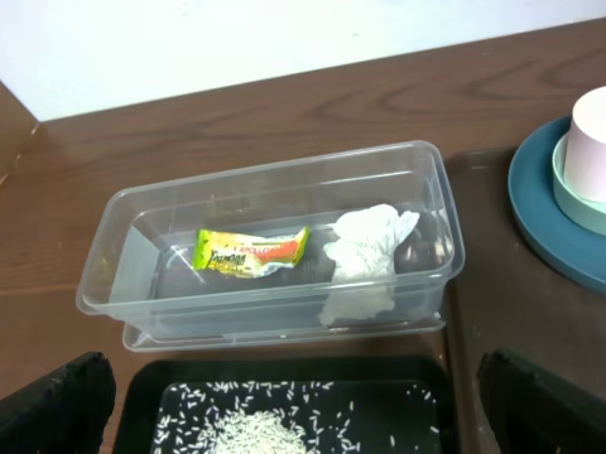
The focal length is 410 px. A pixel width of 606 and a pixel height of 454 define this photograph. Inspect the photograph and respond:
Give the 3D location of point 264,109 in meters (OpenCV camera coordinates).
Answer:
(-0.057, -0.172, 0.598)

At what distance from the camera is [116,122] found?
66.7 cm

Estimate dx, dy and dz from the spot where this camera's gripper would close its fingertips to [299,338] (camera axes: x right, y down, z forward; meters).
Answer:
(0.000, 0.069, 0.284)

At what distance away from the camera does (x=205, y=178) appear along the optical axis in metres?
0.392

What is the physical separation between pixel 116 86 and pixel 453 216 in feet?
1.939

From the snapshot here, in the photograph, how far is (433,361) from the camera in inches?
13.40

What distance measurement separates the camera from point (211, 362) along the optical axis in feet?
1.245

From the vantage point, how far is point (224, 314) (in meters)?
0.354

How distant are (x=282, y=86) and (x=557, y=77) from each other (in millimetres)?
361

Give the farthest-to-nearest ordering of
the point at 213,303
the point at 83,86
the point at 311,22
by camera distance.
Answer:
the point at 83,86
the point at 311,22
the point at 213,303

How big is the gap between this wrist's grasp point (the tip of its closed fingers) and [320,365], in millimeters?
281

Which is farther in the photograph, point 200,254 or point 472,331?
point 200,254

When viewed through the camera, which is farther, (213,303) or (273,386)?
(273,386)

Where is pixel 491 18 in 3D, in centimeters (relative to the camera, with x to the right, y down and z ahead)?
(25.2, -27.9, 54.9)

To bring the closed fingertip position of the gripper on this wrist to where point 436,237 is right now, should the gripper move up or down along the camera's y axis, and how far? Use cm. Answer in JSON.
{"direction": "up", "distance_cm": 2.4}

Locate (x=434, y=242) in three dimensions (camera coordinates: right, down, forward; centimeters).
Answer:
(11.7, 1.4, 36.8)

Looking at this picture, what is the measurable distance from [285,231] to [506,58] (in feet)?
1.242

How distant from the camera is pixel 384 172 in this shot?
379 millimetres

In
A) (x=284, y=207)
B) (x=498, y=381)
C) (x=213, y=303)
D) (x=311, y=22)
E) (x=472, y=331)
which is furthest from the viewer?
(x=311, y=22)

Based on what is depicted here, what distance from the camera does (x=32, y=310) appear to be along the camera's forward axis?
0.478 metres

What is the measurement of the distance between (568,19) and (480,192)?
0.312 metres

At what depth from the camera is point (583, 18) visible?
545 mm

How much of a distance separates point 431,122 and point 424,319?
259mm

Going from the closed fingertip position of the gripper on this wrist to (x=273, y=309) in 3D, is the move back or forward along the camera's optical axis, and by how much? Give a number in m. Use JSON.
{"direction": "forward", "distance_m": 0.248}

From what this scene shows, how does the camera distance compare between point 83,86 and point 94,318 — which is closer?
point 94,318

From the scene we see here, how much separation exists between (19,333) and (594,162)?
1.994ft

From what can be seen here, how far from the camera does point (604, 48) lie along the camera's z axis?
51.3 cm
